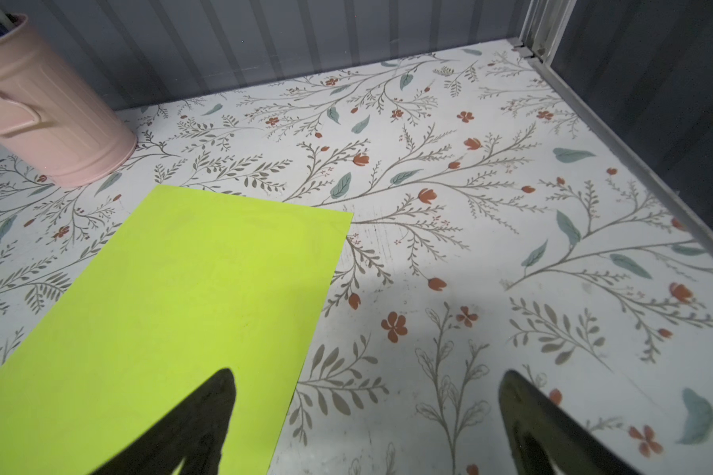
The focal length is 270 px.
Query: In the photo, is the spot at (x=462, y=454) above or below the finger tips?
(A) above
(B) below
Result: B
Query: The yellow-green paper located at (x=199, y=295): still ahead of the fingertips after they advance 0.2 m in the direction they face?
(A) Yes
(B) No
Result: B
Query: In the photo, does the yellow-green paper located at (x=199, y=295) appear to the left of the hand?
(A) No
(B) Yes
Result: B
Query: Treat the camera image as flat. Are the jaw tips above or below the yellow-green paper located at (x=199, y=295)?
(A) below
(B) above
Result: A
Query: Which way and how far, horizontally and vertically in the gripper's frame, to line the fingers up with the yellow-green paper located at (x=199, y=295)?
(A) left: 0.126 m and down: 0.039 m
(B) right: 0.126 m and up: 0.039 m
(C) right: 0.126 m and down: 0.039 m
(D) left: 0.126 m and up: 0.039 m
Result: A
